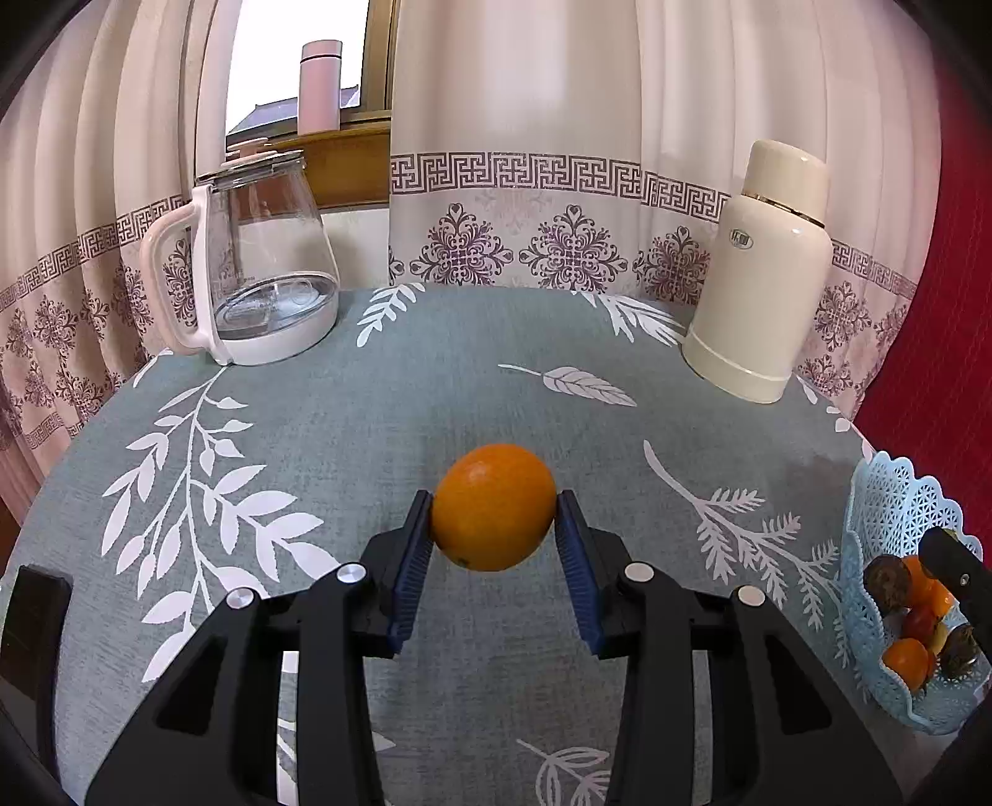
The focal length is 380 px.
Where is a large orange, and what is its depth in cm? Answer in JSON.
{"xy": [495, 507], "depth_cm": 10.5}
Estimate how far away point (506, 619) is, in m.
0.151
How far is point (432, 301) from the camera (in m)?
0.411
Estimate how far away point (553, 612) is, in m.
0.154
